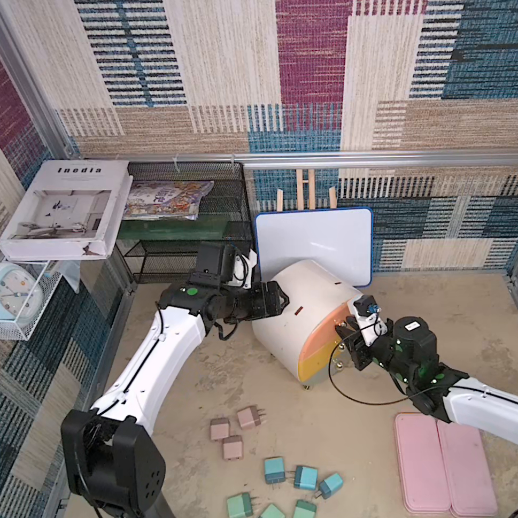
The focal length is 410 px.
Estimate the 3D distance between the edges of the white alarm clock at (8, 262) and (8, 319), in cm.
9.4
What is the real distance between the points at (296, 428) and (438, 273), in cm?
66.3
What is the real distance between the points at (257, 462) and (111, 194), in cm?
62.8
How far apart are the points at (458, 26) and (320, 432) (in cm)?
86.7
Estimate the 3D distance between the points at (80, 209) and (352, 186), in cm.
62.7
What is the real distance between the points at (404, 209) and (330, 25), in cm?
48.3
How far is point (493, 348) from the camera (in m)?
1.063
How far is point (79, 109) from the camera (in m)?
0.869
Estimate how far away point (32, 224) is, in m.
0.730
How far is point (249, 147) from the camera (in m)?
0.954
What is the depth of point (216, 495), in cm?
83.5
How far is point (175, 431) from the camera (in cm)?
93.7
